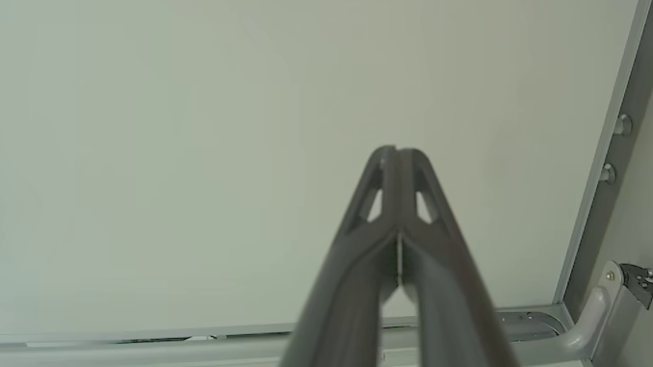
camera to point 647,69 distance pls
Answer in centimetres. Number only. 67.8
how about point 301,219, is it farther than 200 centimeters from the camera no
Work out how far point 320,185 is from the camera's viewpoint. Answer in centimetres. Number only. 76.9
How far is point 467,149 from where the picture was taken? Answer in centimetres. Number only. 72.4
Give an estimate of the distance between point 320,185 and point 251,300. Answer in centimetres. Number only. 28.5
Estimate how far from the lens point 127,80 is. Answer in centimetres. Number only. 66.8
